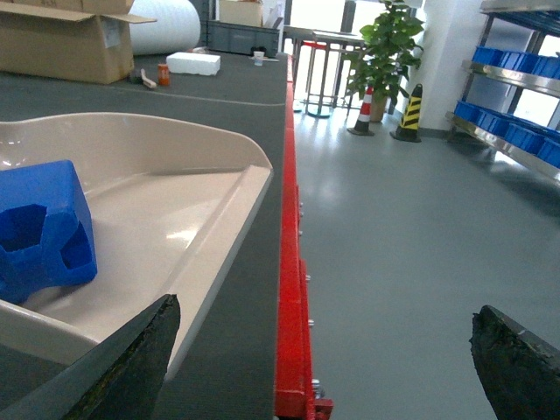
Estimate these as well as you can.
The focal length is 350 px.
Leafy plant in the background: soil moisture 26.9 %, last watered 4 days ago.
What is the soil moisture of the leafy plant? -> The leafy plant's soil moisture is 26.9 %.
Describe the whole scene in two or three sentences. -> A large beige container holding a blue object sits on a dark surface with a red edge, and dark gripper fingers show at the bottom of the view. Beyond it are a cardboard box, a leafy green plant and two striped cones. Shelves with blue bins stand on the right beside bright windows.
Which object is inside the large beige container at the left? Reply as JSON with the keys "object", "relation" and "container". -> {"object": "blue object", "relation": "in", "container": "large beige container"}
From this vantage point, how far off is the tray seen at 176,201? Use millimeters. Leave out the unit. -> 296
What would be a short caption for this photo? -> Beige container on a red-edged work surface
